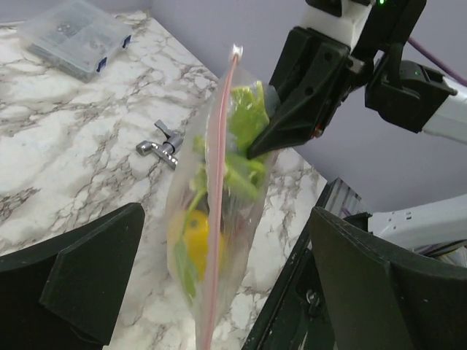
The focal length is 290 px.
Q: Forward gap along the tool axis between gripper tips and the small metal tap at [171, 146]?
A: 32.0 cm.
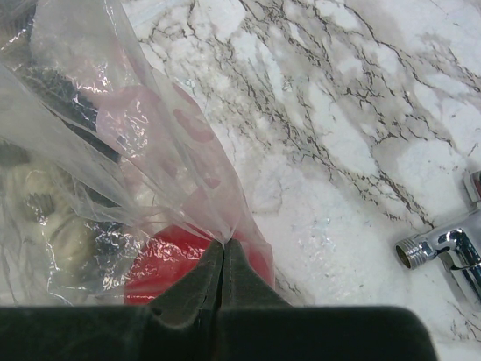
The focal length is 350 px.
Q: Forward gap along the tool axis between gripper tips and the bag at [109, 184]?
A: 7.3 cm.
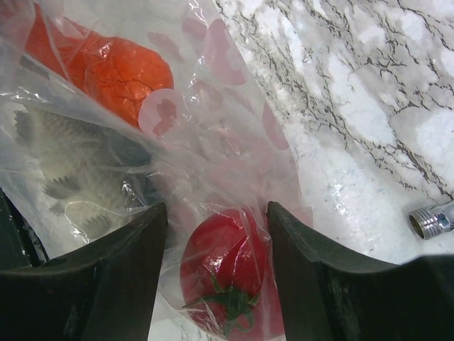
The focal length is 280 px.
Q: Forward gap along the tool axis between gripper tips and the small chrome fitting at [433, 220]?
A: 0.6 cm.
